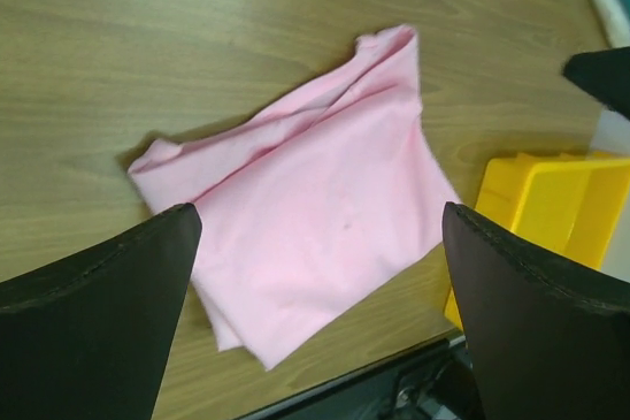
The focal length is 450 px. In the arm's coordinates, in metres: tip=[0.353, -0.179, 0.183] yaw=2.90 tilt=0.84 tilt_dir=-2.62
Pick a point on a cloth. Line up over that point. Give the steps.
Cloth: pixel (320, 197)
Where the gripper would land: (153, 117)
Error right in the image ≈ 0.107 m
Error up in the image ≈ -0.077 m
Image right, in the arm's axes = (cos(yaw), sin(yaw)) = (cos(2.90), sin(2.90)) = (-0.971, 0.239)
Image up, in the arm's axes = (-sin(yaw), cos(yaw)) = (-0.239, -0.971)
Move = error right × image right + error up × image up = 0.107 × (-0.971, 0.239) + (-0.077) × (-0.239, -0.971) = (-0.085, 0.100) m
Target = tip + move = (0.353, -0.179) + (-0.085, 0.100) = (0.268, -0.079) m
Distance to move = √((-0.085)² + 0.100²) = 0.131 m
Already lined up (within 0.02 m)? 0.131 ≥ 0.02, so no
